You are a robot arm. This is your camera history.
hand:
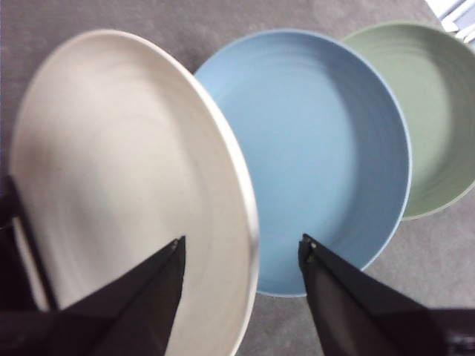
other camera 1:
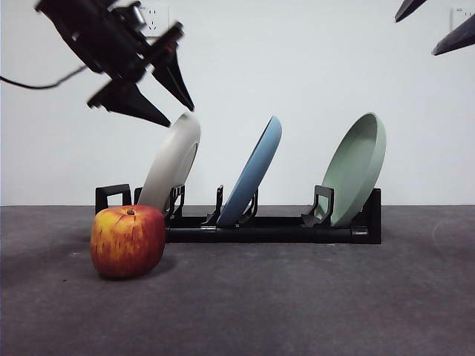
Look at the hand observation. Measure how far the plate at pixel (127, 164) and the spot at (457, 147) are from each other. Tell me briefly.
Roughly 0.314 metres in a straight line.
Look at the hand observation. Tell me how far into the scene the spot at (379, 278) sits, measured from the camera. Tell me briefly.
That's 0.408 metres.
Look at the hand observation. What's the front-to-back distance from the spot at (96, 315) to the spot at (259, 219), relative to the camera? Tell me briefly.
The spot at (259, 219) is farther by 0.221 metres.
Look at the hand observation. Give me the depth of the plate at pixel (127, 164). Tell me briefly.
The camera is 0.216 metres from the plate at pixel (127, 164).
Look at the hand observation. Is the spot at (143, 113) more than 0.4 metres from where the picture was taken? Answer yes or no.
no
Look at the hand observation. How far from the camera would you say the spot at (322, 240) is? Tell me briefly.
The camera is 0.263 metres from the spot at (322, 240).
